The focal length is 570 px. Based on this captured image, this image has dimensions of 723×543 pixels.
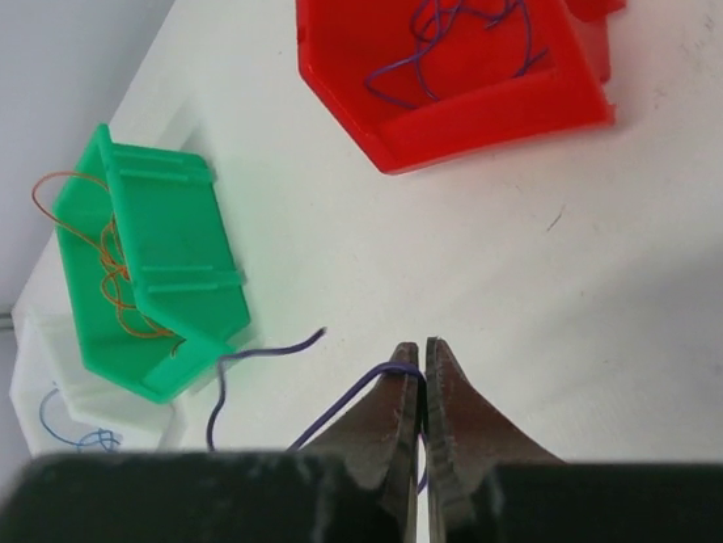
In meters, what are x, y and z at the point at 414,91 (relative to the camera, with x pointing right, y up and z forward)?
(0.027, 0.091, 0.287)

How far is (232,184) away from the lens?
44.7 centimetres

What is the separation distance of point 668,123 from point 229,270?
0.311 metres

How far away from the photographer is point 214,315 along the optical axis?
409 millimetres

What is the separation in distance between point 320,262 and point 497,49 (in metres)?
0.172

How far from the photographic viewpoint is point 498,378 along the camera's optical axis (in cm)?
27.2

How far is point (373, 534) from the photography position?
0.156ft

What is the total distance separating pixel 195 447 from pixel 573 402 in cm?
35.7

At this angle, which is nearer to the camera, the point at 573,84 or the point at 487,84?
the point at 573,84

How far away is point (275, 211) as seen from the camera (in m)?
0.406

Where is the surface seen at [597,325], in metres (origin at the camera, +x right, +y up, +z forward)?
(0.102, -0.024, 0.234)

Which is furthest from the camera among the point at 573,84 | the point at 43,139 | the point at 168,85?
the point at 43,139

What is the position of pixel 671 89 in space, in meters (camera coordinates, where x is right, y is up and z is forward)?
(0.122, 0.072, 0.210)

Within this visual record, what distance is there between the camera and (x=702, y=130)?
20.2 centimetres

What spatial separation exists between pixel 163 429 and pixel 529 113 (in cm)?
41.2

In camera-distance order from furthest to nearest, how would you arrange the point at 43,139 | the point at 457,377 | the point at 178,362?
the point at 43,139
the point at 178,362
the point at 457,377

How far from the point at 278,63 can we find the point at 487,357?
0.834 feet

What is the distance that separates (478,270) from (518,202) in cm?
4.0

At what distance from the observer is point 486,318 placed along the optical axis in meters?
0.277

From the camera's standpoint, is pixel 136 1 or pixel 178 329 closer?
pixel 178 329

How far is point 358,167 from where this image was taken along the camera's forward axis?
344mm

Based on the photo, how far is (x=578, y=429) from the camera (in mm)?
242
